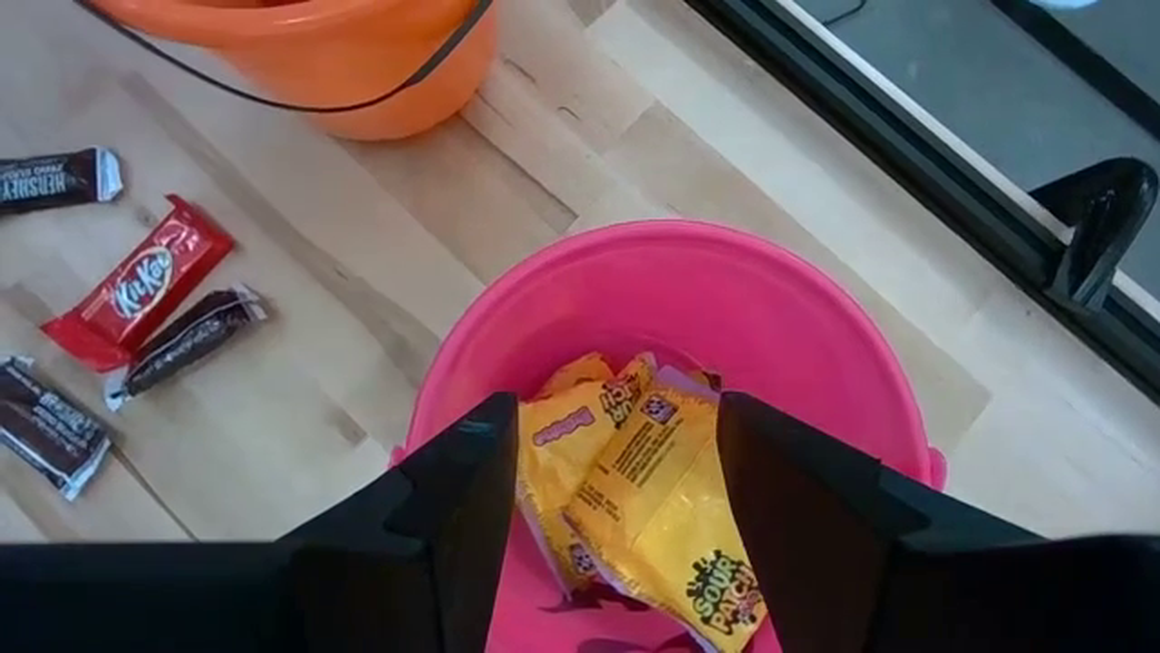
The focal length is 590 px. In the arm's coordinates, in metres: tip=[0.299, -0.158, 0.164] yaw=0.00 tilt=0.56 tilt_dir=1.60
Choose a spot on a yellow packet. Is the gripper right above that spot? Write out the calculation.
Yellow packet: pixel (646, 514)
Spot straight below the gripper: (610, 434)
Offset right in the picture ≈ 0.011 m
Offset up in the picture ≈ -0.028 m
Picture right, in the arm's axes = (cos(yaw), sin(yaw)) = (cos(0.00), sin(0.00)) = (1.000, 0.000)
Picture up, in the arm's axes = (-sin(yaw), cos(yaw)) = (0.000, 1.000)
Move = offset right × picture right + offset up × picture up = 0.011 × (1.000, 0.000) + (-0.028) × (0.000, 1.000) = (0.011, -0.028) m
Target = tip + move = (0.299, -0.158) + (0.011, -0.028) = (0.310, -0.186) m
Length of the move = √(0.011² + (-0.028)²) = 0.030 m
Lined up (within 0.02 m)? 0.030 ≥ 0.02, so no
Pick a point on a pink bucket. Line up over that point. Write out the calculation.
Pink bucket: pixel (678, 289)
Spot straight below the gripper: (610, 434)
Offset right in the picture ≈ 0.022 m
Offset up in the picture ≈ 0.049 m
Picture right, in the arm's axes = (cos(yaw), sin(yaw)) = (cos(0.00), sin(0.00)) = (1.000, 0.000)
Picture up, in the arm's axes = (-sin(yaw), cos(yaw)) = (0.000, 1.000)
Move = offset right × picture right + offset up × picture up = 0.022 × (1.000, 0.000) + 0.049 × (0.000, 1.000) = (0.022, 0.049) m
Target = tip + move = (0.299, -0.158) + (0.022, 0.049) = (0.321, -0.109) m
Length of the move = √(0.022² + 0.049²) = 0.054 m
Lined up already (within 0.02 m)? 0.054 ≥ 0.02, so no
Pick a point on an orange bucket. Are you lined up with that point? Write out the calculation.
Orange bucket: pixel (372, 64)
Spot straight below the gripper: (610, 434)
Offset right in the picture ≈ -0.080 m
Offset up in the picture ≈ 0.117 m
Picture right, in the arm's axes = (cos(yaw), sin(yaw)) = (cos(0.00), sin(0.00)) = (1.000, 0.000)
Picture up, in the arm's axes = (-sin(yaw), cos(yaw)) = (0.000, 1.000)
Move = offset right × picture right + offset up × picture up = -0.080 × (1.000, 0.000) + 0.117 × (0.000, 1.000) = (-0.080, 0.117) m
Target = tip + move = (0.299, -0.158) + (-0.080, 0.117) = (0.219, -0.041) m
Length of the move = √((-0.080)² + 0.117²) = 0.142 m
Lined up (within 0.02 m)? 0.142 ≥ 0.02, so no
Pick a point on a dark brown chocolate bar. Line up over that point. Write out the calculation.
Dark brown chocolate bar: pixel (227, 309)
Spot straight below the gripper: (610, 434)
Offset right in the picture ≈ -0.173 m
Offset up in the picture ≈ 0.055 m
Picture right, in the arm's axes = (cos(yaw), sin(yaw)) = (cos(0.00), sin(0.00)) = (1.000, 0.000)
Picture up, in the arm's axes = (-sin(yaw), cos(yaw)) = (0.000, 1.000)
Move = offset right × picture right + offset up × picture up = -0.173 × (1.000, 0.000) + 0.055 × (0.000, 1.000) = (-0.173, 0.055) m
Target = tip + move = (0.299, -0.158) + (-0.173, 0.055) = (0.126, -0.103) m
Length of the move = √((-0.173)² + 0.055²) = 0.182 m
Lined up already (within 0.02 m)? 0.182 ≥ 0.02, so no
